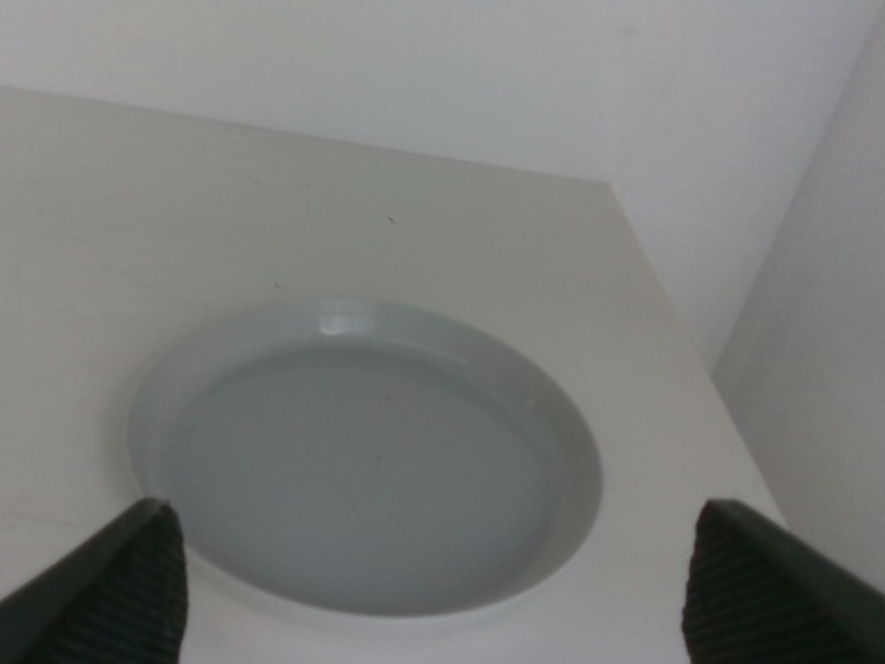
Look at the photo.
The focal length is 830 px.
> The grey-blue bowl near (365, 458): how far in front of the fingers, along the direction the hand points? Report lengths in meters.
0.200 meters.
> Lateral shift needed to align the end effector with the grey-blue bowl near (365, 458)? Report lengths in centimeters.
Left 2.1 centimeters.
